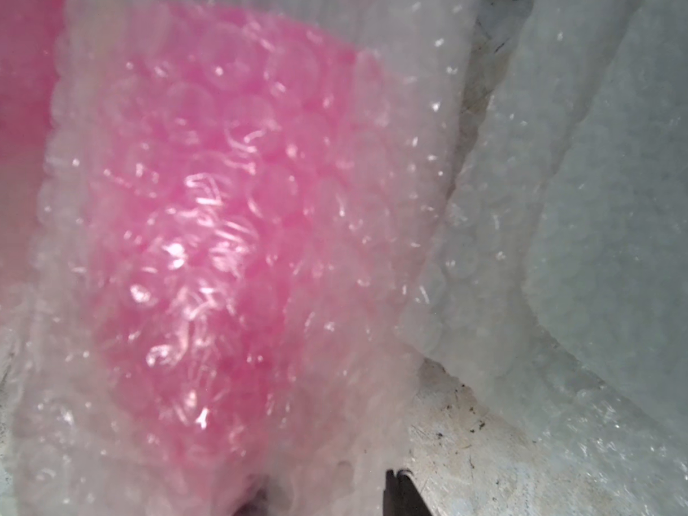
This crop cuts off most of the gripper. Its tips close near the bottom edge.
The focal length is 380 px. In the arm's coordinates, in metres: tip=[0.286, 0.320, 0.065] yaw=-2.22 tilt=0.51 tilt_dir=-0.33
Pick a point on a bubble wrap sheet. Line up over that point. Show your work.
Bubble wrap sheet: at (673, 91)
Where the gripper would land: (346, 421)
Gap right in the picture ≈ 0.109 m
Gap up in the picture ≈ 0.110 m
Picture right, in the arm's axes = (cos(yaw), sin(yaw)) = (cos(-2.22), sin(-2.22)) = (-0.605, -0.797)
Picture up, in the arm's axes = (-sin(yaw), cos(yaw)) = (0.797, -0.605)
Move = gap right × picture right + gap up × picture up = 0.109 × (-0.605, -0.797) + 0.110 × (0.797, -0.605) = (0.022, -0.153) m
New position = tip + move = (0.286, 0.320) + (0.022, -0.153) = (0.308, 0.167) m
Distance to move = √(0.022² + (-0.153)²) = 0.155 m
Already lined up (within 0.02 m)? 0.155 ≥ 0.02, so no
